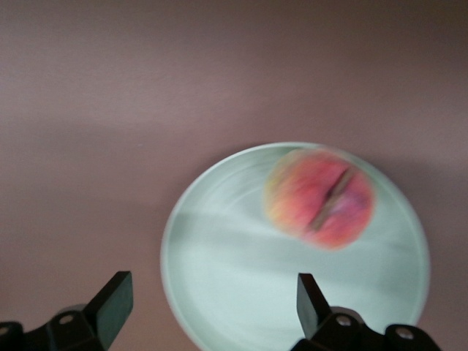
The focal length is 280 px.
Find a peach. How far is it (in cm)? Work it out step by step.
Position in the image: (319, 197)
Edge pixels: (269, 175), (370, 219)
Span in pixels = √((370 - 269)² + (219 - 175)²) = 110 px
Physical span ≈ 8.1 cm
Depth = focal length × physical span / span in pixels = 280 × 8.1 / 110 = 20.6 cm
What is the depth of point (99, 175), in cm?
29.4
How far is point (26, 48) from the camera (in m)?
0.286
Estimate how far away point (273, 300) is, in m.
0.279
